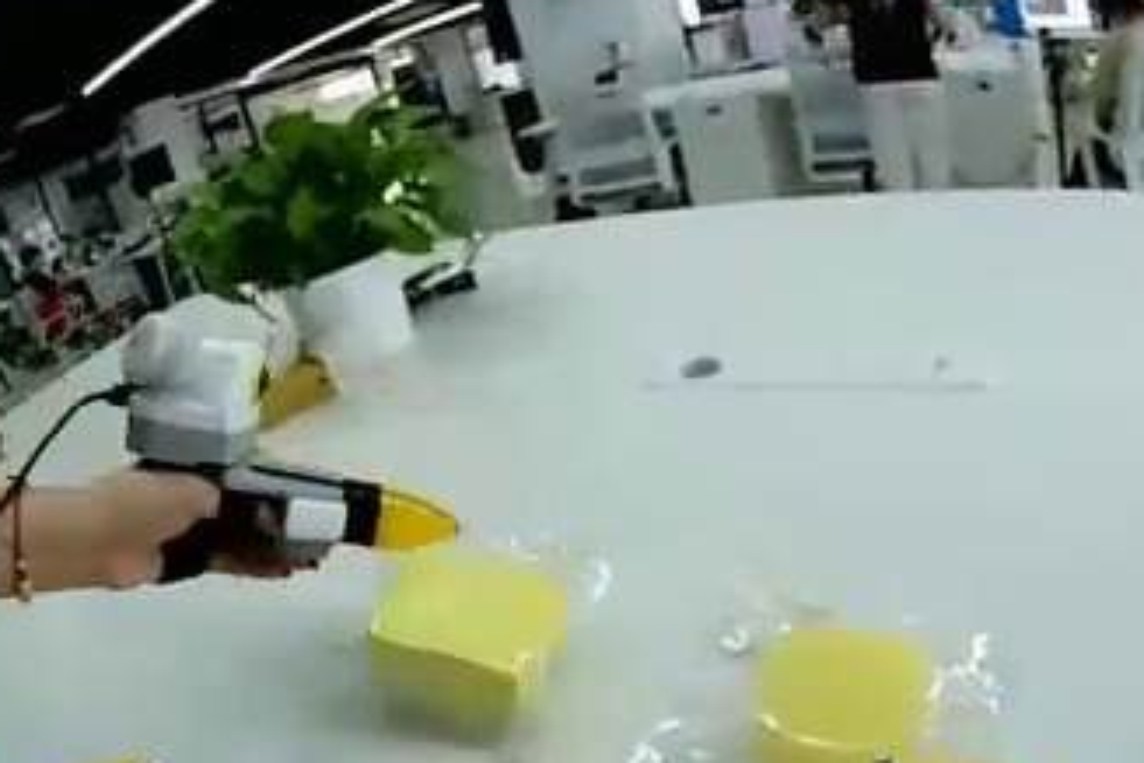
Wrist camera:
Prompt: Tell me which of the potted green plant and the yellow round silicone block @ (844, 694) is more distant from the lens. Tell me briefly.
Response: The potted green plant, by depth.

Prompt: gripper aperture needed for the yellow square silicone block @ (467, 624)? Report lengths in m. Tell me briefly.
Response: Maybe 0.098 meters.

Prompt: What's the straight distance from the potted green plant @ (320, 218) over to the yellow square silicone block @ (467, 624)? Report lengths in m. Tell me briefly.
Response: Somewhere around 0.529 meters.

